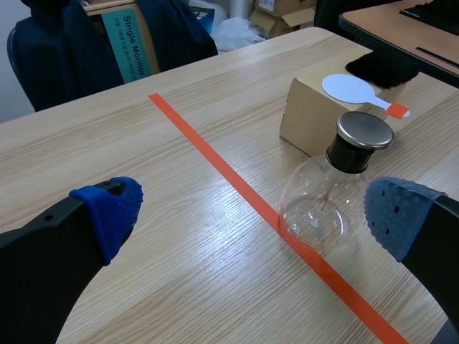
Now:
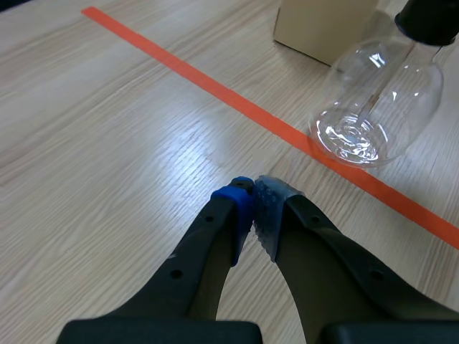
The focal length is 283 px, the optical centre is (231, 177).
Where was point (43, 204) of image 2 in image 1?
hidden
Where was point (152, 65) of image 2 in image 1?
[183, 142]
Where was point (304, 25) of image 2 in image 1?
[300, 129]
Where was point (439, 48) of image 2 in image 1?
[356, 174]
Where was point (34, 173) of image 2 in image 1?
hidden
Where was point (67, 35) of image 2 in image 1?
[135, 112]
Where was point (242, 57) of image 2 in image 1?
[251, 145]
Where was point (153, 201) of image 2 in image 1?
[153, 239]
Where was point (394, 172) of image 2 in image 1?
[339, 257]
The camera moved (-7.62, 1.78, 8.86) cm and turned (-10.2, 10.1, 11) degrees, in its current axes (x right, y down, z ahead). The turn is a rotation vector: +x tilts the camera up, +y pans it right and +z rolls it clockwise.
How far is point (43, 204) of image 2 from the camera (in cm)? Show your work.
Same point in image 1: hidden, so can't triangulate
Depth by eye ≈ 22.4 cm
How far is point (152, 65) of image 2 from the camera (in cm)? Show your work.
Same point in image 1: (183, 142)
Lens distortion: small
With the camera's turn undone = (183, 142) rotated by (10.2, -10.1, -11) degrees = (115, 102)
Parallax in x = 115 − 152 = -37 px
Pixels from centre = 115 − 231 = -116 px
Depth = (focal length × move right − pixels from centre × move ahead) / parallax = (283 × (-7.62) − (-116) × 8.86) / (-37) = (-2156.46 − (-1027.76)) / (-37) = -1128.7 / (-37) = 30.5 cm
